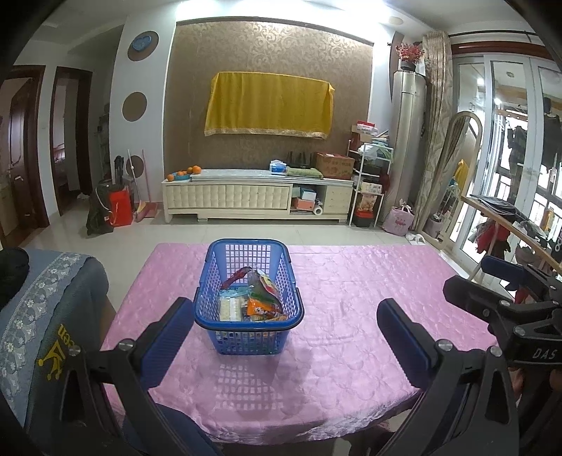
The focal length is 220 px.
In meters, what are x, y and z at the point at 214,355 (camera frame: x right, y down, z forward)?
(-0.136, 0.234, 0.356)

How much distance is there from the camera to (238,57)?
1.463 m

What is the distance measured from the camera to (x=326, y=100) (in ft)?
5.689

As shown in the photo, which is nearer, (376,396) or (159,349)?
(159,349)

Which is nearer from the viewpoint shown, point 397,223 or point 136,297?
point 136,297

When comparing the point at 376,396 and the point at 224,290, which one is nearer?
the point at 376,396

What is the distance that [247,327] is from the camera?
0.296 m

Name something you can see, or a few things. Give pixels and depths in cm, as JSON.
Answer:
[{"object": "pink tablecloth", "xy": [351, 316], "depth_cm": 48.8}]

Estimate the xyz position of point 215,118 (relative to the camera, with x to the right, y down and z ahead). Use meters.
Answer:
(-0.626, -1.062, 1.663)

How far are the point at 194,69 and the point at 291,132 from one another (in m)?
1.168

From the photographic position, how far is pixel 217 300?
0.462 meters

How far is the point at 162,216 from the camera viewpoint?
1.867 meters

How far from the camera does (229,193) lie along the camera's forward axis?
69.34 inches

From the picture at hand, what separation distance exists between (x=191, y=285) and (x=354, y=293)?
0.450m

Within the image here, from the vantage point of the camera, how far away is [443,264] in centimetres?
71.5

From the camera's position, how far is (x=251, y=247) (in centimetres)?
52.2

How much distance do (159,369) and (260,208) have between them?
1847 mm

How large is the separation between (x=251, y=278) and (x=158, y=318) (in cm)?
25.0
